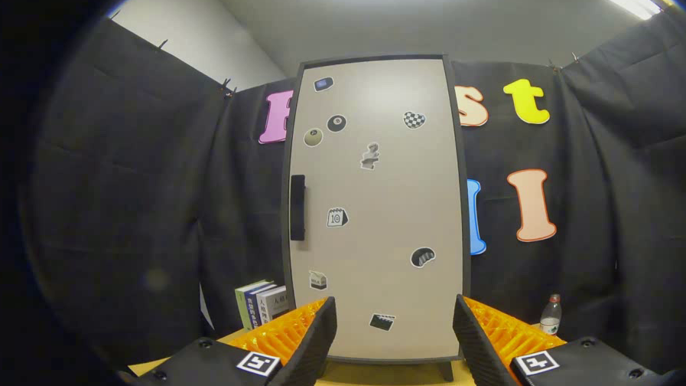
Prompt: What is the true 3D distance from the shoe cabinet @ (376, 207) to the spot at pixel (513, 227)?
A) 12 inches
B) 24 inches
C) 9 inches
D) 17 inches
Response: B) 24 inches

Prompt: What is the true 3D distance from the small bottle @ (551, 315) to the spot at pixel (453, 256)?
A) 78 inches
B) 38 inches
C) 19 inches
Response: C) 19 inches

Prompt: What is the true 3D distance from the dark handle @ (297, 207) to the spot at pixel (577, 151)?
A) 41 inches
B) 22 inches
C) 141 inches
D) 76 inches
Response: A) 41 inches

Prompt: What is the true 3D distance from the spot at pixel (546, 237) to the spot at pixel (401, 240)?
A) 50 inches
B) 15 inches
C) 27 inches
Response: C) 27 inches

